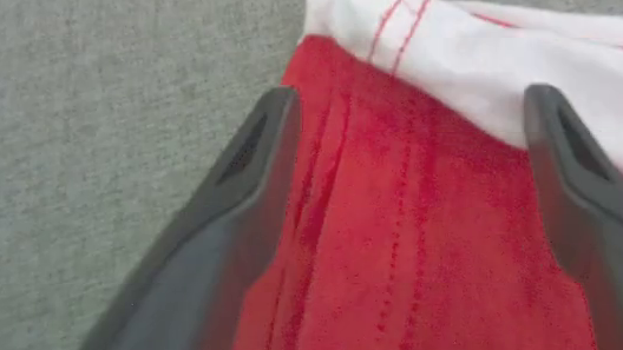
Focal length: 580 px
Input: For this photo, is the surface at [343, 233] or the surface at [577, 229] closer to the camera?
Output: The surface at [577, 229] is closest.
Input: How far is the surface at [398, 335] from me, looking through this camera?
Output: 101 millimeters, roughly.
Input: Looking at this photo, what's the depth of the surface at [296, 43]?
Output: I'd say 128 millimeters.
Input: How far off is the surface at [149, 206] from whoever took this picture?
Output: Looks like 123 millimeters.
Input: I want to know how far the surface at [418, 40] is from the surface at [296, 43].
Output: 32 millimeters or so.
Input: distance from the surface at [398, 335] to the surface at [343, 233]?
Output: Close to 21 millimeters.
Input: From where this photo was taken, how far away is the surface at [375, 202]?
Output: The depth is 113 millimeters.
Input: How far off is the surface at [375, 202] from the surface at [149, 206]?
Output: approx 45 millimeters
